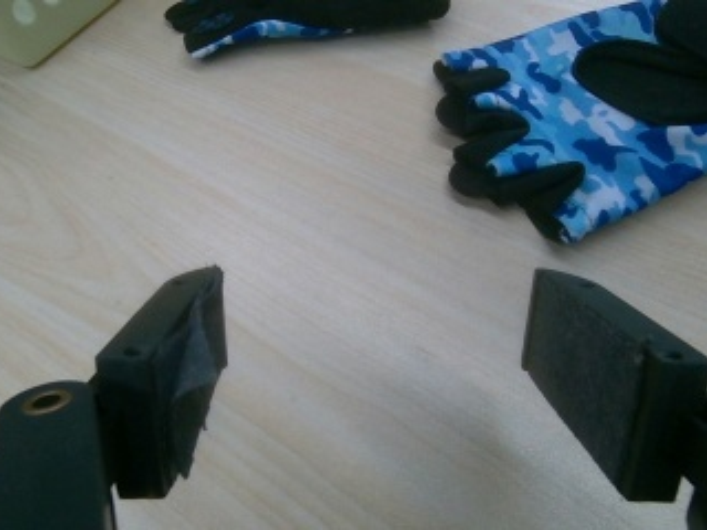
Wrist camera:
Which is closest to the camera between the spot at 487,113 and the spot at 639,354? Answer: spot at 639,354
The spot at 608,224 or the spot at 661,451, which one's closer? Answer: spot at 661,451
How far apart are the spot at 657,385 and the spot at 661,451 in real space, point to point (inches)? Answer: 0.4
Need the farther of the spot at 533,186 and the spot at 657,385 from the camera. Answer: spot at 533,186
